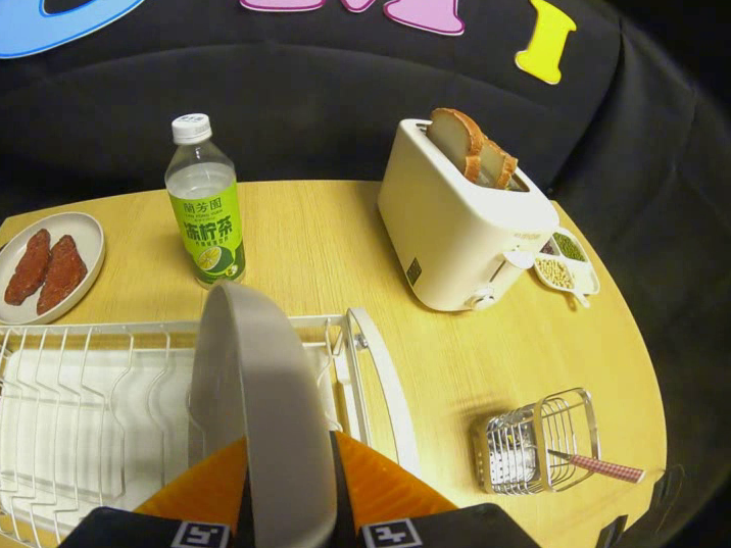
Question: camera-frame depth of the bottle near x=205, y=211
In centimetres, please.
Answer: 24.4 centimetres

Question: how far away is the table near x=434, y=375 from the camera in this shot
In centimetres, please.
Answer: 31.8 centimetres

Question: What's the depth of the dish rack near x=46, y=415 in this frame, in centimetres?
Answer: 18.2 centimetres

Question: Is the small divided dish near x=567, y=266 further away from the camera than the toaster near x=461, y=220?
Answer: Yes

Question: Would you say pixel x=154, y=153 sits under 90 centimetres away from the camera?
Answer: Yes

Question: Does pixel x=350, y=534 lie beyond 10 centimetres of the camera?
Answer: No

